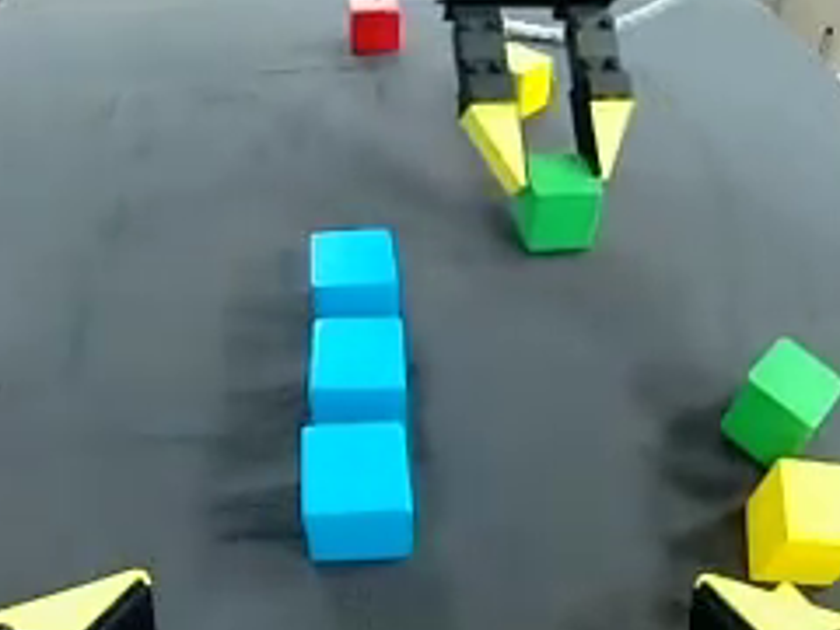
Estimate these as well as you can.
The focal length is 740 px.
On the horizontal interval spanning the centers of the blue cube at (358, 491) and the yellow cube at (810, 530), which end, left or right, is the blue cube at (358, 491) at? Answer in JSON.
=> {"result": "left"}
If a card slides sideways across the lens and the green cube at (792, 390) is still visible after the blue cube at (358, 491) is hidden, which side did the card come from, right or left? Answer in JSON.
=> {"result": "left"}
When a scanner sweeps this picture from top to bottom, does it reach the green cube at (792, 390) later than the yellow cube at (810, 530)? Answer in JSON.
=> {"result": "no"}
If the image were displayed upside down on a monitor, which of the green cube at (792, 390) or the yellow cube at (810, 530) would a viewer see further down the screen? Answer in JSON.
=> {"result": "the green cube"}
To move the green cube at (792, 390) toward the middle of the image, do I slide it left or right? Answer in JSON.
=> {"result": "left"}
